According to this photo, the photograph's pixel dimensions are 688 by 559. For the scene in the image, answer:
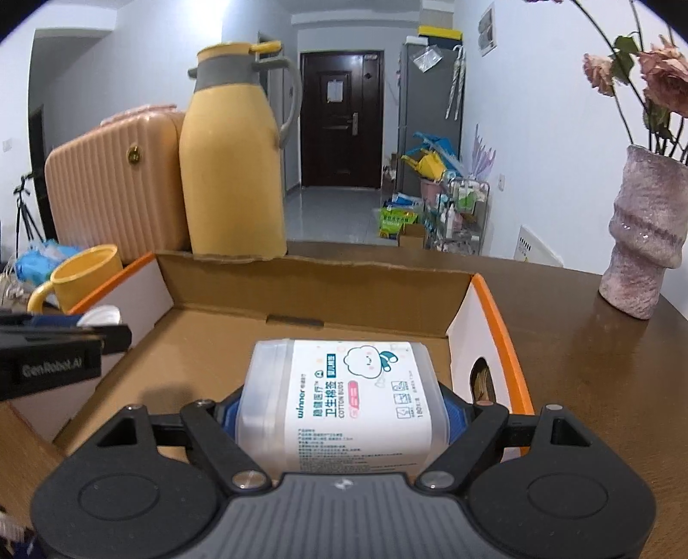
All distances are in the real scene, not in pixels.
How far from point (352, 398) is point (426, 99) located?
9.628 feet

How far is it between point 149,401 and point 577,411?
1.169 ft

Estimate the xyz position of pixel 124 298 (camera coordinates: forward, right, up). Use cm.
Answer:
(25.8, -21.4, 1.2)

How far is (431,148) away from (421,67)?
82.3 centimetres

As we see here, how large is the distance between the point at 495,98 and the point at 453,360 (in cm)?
193.7

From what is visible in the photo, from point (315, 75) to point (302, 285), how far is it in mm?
4687

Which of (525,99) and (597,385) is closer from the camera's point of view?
(597,385)

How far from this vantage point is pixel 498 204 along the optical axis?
1560 mm

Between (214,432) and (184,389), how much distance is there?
187 millimetres

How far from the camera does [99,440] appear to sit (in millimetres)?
61

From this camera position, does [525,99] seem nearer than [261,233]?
No

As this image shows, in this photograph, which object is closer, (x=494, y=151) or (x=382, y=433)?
(x=382, y=433)

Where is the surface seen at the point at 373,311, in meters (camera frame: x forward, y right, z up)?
(0.292, 0.026, -0.001)

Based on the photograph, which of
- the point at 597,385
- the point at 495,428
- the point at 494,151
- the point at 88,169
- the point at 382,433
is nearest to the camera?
the point at 495,428

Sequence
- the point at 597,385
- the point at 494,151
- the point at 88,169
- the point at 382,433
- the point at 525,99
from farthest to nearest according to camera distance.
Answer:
the point at 494,151, the point at 525,99, the point at 88,169, the point at 597,385, the point at 382,433

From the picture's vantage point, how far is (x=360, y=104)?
3753 millimetres

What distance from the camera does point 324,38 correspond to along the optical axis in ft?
10.644

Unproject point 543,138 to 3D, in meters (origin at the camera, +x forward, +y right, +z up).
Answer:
(0.964, 0.798, 0.693)

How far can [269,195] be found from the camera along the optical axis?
391 millimetres

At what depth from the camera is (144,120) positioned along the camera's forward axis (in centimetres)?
30.3

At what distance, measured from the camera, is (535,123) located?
1.013 metres

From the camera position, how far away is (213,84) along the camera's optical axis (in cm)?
29.9

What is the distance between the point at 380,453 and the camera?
0.099 meters
